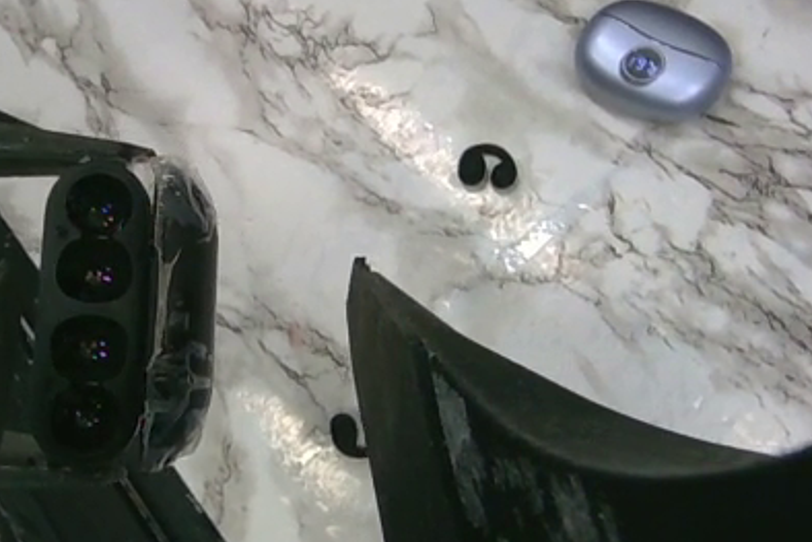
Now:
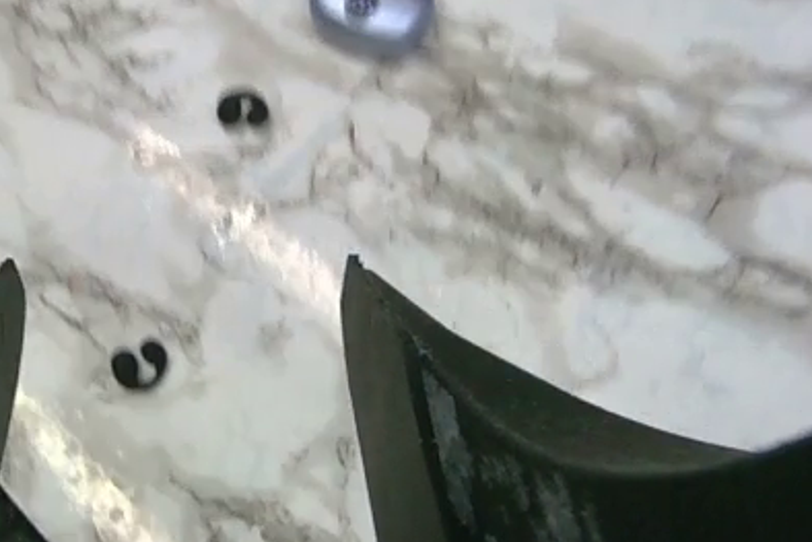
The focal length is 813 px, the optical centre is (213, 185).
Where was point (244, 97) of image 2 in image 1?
[489, 151]
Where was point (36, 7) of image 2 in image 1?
[264, 27]
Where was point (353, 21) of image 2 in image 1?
[629, 82]
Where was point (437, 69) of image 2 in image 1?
[725, 141]
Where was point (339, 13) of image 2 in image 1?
[612, 70]
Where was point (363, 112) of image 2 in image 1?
[628, 183]
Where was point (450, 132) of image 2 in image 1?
[733, 219]
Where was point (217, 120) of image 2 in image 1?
[457, 174]
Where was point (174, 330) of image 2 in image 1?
hidden
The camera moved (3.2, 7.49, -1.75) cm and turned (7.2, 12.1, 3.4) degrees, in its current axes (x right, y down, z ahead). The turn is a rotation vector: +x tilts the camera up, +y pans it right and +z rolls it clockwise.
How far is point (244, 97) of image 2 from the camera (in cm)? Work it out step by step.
Same point in image 1: (489, 151)
Lens distortion: small
Corrected for the turn = (489, 151) rotated by (-7.2, -12.1, -3.4) degrees = (309, 242)
Parallax in y = 242 - 97 = 145 px
Pixels from centre = 242 - 185 = 57 px
Depth = (focal length * move down - pixels from centre * move ahead) / parallax = (813 * 7.49 - 57 * (-1.75)) / 145 = (6089.37 - (-99.75)) / 145 = 6189.12 / 145 = 42.7 cm
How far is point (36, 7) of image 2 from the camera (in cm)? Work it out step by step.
Same point in image 1: (264, 27)
Lens distortion: small
Corrected for the turn = (264, 27) rotated by (-7.2, -12.1, -3.4) degrees = (85, 133)
Parallax in y = 133 - 7 = 126 px
Pixels from centre = 133 - 185 = -52 px
Depth = (focal length * move down - pixels from centre * move ahead) / parallax = (813 * 7.49 - (-52) * (-1.75)) / 126 = (6089.37 - 91) / 126 = 5998.37 / 126 = 47.6 cm
